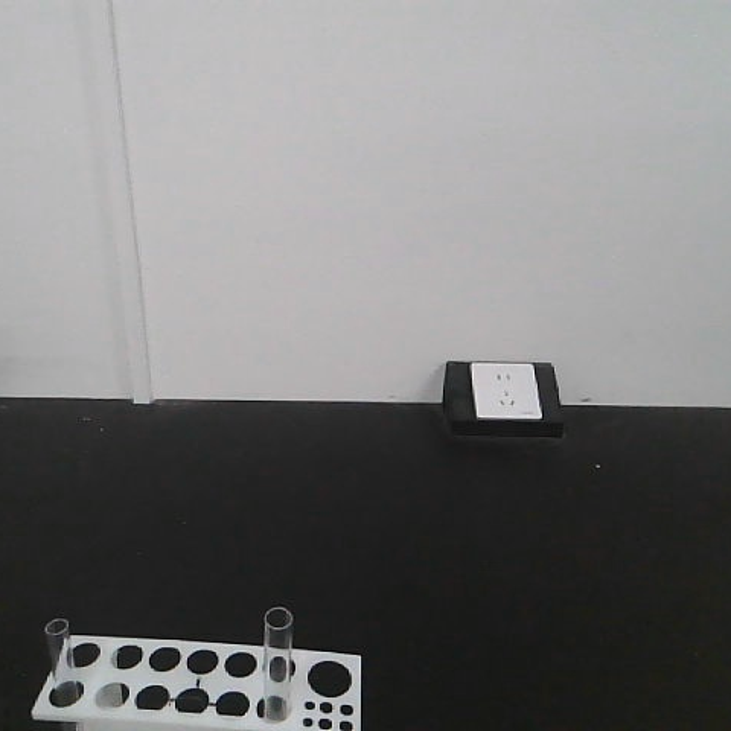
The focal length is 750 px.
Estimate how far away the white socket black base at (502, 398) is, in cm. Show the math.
Actual span ~ 10.5 cm
Edges: (502, 361), (502, 436)
Span in the image = 436 - 361 = 75 px
Distance from the camera = focal length * actual span / span in the image = 750 * 10.5 / 75 = 105.0 cm
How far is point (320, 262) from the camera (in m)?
1.00
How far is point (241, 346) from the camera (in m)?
1.06
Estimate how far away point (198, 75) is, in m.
0.91
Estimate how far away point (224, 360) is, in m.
1.07
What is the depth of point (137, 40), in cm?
89.5
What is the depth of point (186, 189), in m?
0.96
